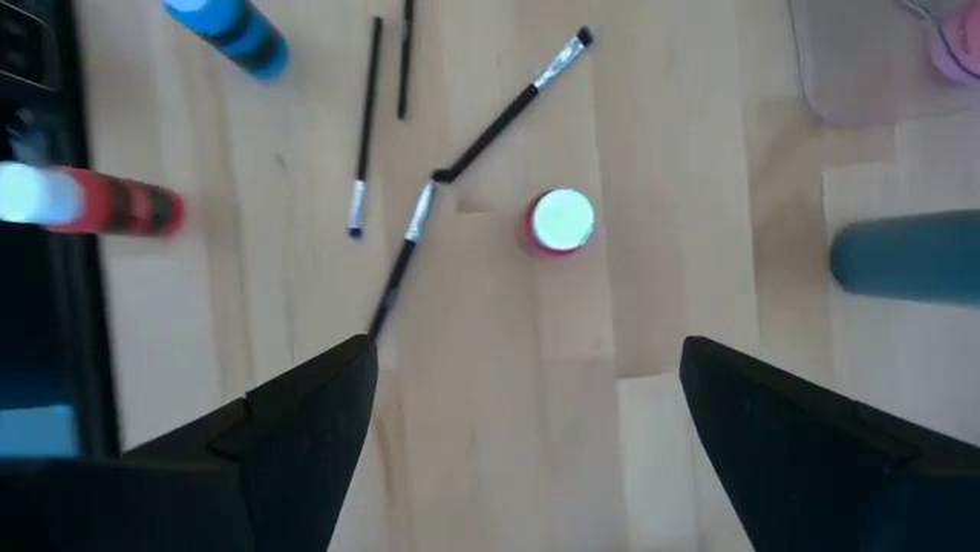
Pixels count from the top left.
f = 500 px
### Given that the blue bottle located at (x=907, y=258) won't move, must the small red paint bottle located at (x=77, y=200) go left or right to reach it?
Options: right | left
right

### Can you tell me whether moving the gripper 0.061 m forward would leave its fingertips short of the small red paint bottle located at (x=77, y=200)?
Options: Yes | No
Yes

